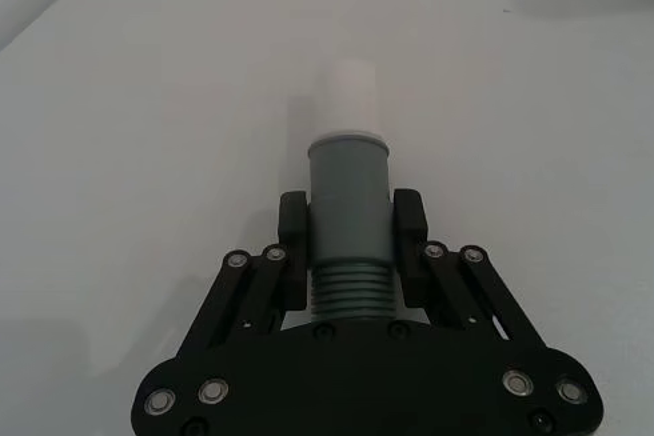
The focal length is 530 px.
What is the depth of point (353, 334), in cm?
11.6
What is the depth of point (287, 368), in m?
0.109
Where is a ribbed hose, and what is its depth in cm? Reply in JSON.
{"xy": [349, 290], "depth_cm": 15.1}
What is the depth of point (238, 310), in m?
0.141
